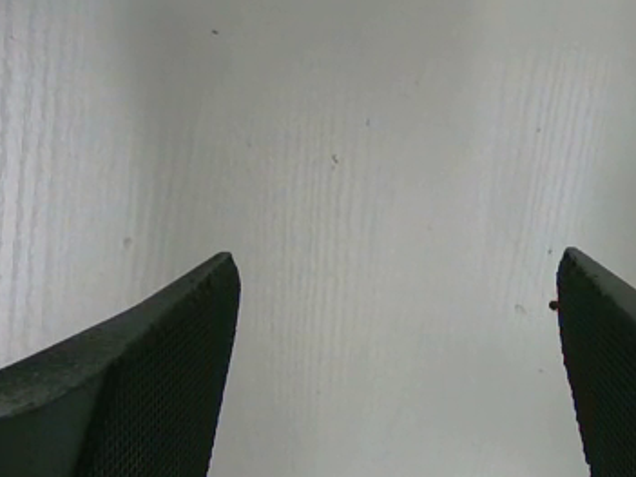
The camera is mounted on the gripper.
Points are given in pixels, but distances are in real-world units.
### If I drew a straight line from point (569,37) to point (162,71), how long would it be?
6.8 inches.

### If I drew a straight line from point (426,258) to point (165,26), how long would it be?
5.7 inches.

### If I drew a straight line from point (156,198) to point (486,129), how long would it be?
5.5 inches.

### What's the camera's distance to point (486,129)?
11.8 inches.

